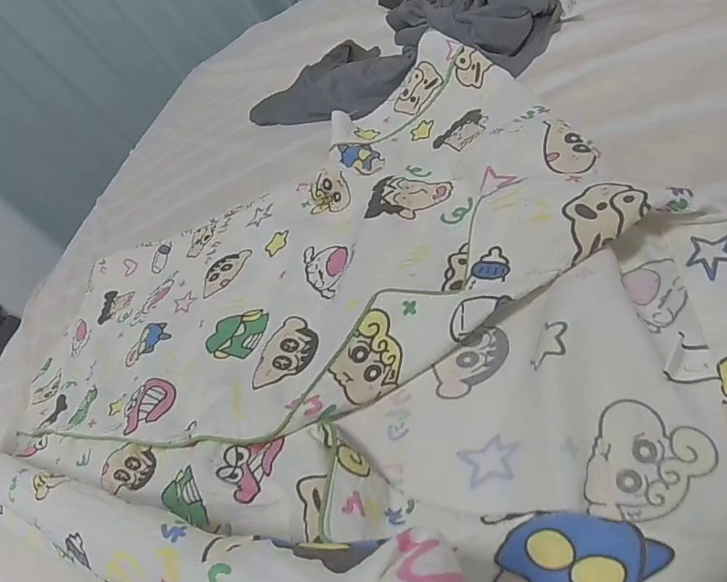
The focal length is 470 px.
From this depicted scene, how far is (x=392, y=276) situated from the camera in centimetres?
26.7

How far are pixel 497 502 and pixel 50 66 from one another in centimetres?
212.2

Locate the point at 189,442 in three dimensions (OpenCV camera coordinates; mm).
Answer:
(-98, 83, 245)

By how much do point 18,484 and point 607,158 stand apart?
0.409m

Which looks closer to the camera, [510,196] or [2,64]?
[510,196]

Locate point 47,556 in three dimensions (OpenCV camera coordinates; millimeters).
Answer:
(-231, 183, 263)

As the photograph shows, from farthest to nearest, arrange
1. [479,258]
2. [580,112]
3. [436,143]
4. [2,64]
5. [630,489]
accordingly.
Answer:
1. [2,64]
2. [436,143]
3. [580,112]
4. [479,258]
5. [630,489]

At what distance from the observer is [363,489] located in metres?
0.179

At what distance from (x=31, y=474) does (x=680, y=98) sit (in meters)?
0.469

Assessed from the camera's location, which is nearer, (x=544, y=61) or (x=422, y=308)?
(x=422, y=308)

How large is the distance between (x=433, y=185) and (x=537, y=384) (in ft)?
0.585

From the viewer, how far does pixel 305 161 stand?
45.6 cm

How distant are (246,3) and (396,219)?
60.46 inches

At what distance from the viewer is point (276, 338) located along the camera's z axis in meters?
0.278

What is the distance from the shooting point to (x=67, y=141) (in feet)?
5.940

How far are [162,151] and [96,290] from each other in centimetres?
43.4

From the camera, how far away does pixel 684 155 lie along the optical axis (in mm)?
235

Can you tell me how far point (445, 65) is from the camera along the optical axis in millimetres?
374

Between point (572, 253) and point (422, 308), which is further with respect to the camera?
point (422, 308)

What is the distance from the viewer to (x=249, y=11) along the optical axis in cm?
148.6

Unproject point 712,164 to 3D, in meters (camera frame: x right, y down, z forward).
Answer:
(0.185, -0.074, 0.221)

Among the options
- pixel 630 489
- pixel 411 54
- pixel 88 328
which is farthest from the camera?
pixel 88 328

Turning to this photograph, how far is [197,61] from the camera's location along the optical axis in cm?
161.2
